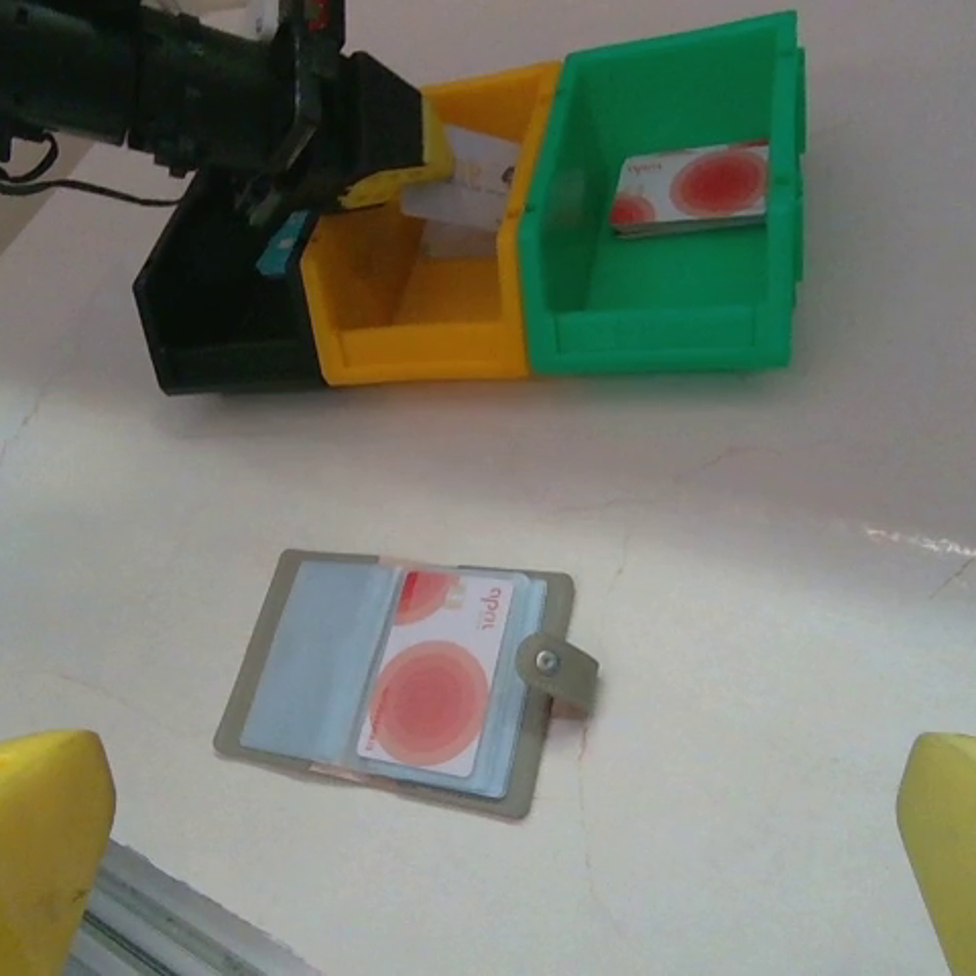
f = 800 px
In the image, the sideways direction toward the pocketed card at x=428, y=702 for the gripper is left.
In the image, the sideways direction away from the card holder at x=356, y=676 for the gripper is right.
